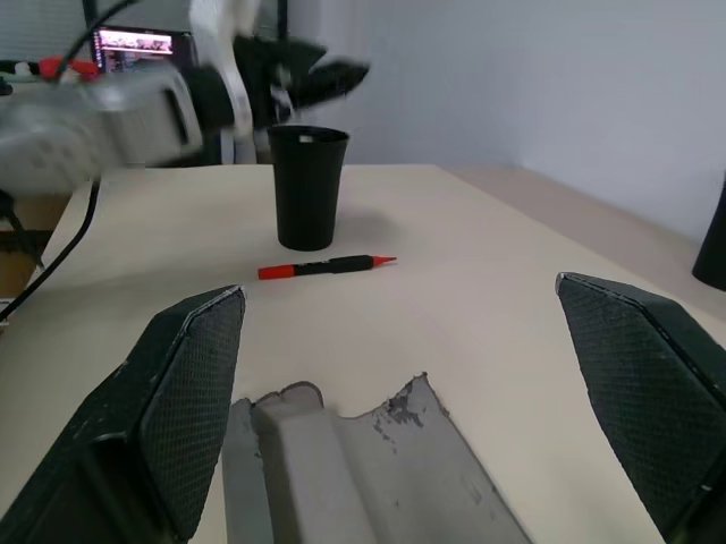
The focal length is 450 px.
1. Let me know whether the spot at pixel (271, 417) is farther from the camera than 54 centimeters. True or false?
false
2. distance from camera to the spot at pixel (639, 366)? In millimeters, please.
Depth: 73 millimeters.
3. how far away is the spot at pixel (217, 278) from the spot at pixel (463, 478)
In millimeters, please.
Close to 279 millimeters.
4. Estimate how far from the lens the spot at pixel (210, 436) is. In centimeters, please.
Somewhere near 7.7 centimeters.
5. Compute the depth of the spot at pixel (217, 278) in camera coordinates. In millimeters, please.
Approximately 410 millimeters.
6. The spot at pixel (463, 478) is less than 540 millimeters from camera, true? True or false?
true
